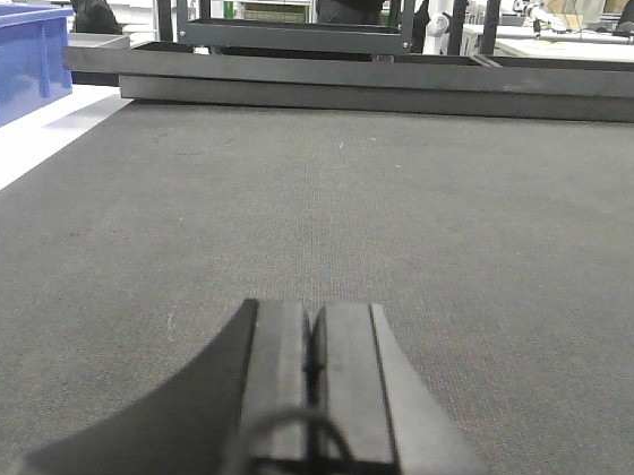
What distance is the spot at pixel [563, 387] from the camera at?
Options: 27.3 inches | 13.1 inches | 6.3 inches
Answer: 13.1 inches
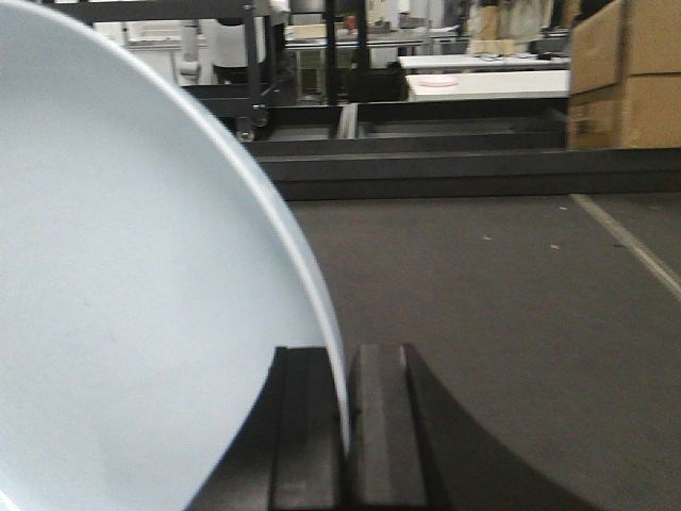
What distance is the plate at [129, 267] from the camera at?
Options: 6.2 inches | 11.5 inches | 21.2 inches
Answer: 6.2 inches
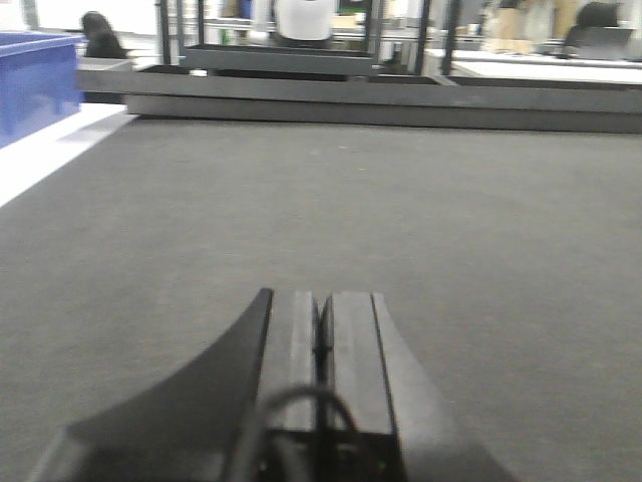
What distance is the blue bin at [35, 81] from the camera at?
Options: 8.8 inches | 39.1 inches | 82.4 inches | 18.5 inches
Answer: 39.1 inches
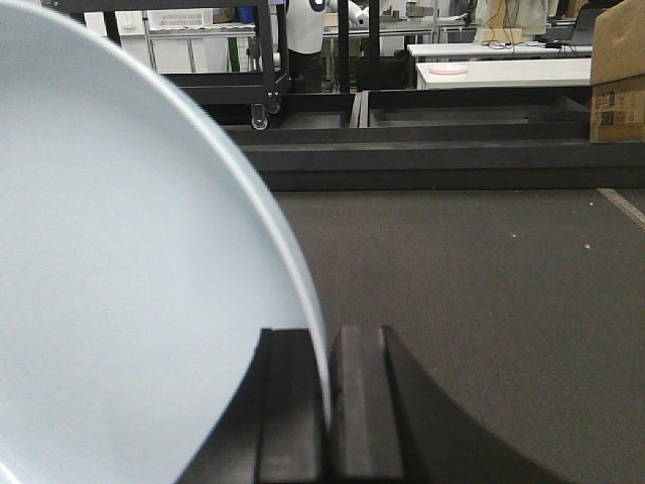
What distance is the spot at pixel [581, 402] from the camera at?
Options: 6.5 inches | 18.1 inches | 12.9 inches | 9.1 inches
Answer: 18.1 inches
